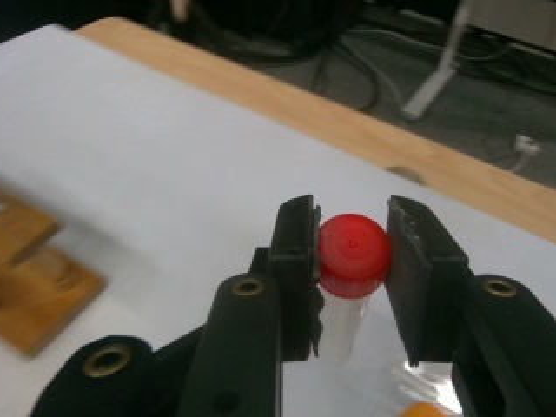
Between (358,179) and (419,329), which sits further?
(358,179)

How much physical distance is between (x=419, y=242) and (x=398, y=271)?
0.014 metres

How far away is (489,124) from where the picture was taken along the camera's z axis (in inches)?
54.99

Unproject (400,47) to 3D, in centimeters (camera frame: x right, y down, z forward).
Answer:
(59.4, -77.8, 177.0)

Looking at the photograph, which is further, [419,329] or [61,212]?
[61,212]

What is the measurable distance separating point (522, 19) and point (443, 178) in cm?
132.1

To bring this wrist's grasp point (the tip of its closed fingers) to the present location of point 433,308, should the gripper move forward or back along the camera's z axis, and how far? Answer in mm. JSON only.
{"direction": "back", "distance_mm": 43}

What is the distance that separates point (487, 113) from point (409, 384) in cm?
149.0

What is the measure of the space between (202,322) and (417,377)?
161mm

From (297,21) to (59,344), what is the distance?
1.528 m

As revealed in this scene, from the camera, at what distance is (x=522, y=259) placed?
31.3cm

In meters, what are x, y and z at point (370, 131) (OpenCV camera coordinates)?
(0.115, -0.095, 0.456)

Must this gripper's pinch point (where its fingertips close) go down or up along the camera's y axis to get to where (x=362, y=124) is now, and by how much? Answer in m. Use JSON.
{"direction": "up", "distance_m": 0.114}

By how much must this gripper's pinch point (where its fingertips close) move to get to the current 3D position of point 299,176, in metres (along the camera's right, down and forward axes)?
(0.003, -0.041, 0.271)

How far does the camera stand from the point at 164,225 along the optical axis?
1.137ft

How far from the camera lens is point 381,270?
0.276 ft

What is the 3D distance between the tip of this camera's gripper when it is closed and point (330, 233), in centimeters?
2.6

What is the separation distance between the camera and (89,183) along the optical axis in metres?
0.380

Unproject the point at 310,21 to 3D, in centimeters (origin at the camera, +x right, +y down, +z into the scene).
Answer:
(13.6, -77.4, 155.1)

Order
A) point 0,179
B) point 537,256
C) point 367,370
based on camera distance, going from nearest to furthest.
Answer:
point 367,370 < point 537,256 < point 0,179

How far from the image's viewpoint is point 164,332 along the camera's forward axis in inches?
11.21

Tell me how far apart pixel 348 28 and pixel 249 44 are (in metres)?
0.534

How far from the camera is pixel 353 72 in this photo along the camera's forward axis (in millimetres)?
1641

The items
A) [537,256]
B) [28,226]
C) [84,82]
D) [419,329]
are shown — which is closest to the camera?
[419,329]

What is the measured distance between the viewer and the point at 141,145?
414 mm

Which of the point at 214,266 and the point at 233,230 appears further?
the point at 233,230

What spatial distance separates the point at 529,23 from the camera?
1291 millimetres
